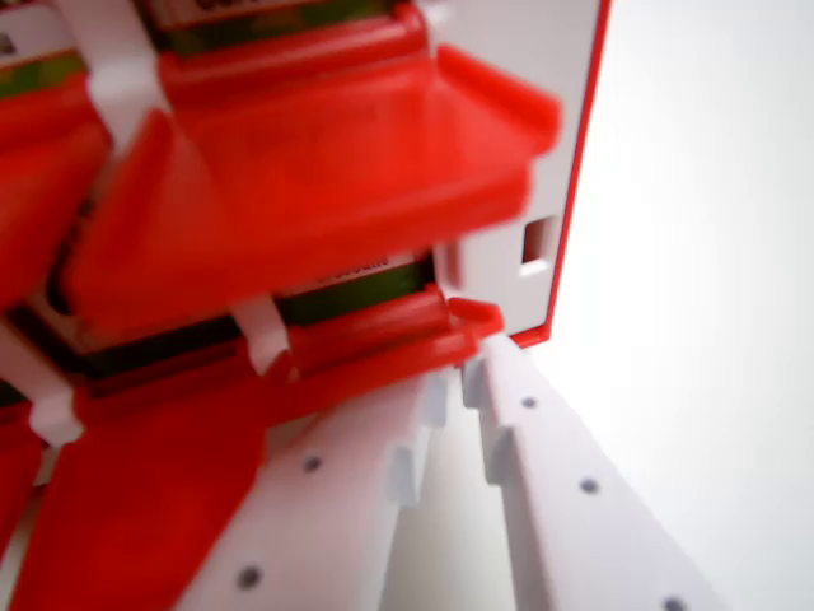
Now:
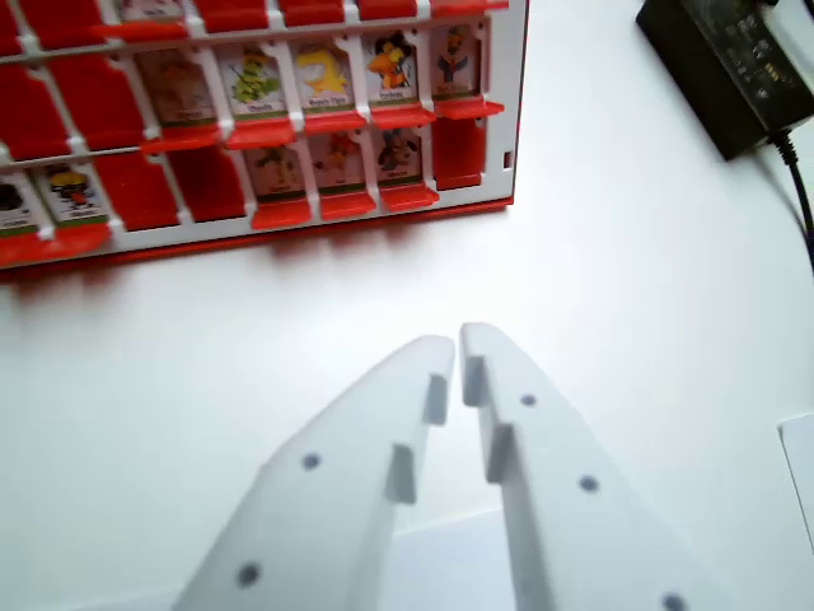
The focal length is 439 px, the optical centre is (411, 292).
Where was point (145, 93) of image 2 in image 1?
out of view
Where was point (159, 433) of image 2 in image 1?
out of view
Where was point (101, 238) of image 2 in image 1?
out of view
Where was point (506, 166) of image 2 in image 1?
[531, 257]
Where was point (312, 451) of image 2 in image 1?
on the gripper
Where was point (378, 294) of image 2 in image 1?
out of view
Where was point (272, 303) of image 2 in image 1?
out of view
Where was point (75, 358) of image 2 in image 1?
out of view
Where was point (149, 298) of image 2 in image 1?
out of view
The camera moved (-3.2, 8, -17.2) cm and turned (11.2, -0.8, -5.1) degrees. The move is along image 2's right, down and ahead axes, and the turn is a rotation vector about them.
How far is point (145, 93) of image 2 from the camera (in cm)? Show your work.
Match in image 1: out of view, so can't triangulate
Depth by eye: about 18.9 cm
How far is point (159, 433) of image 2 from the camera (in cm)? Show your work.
Match in image 1: out of view, so can't triangulate
Depth by eye: about 21.0 cm
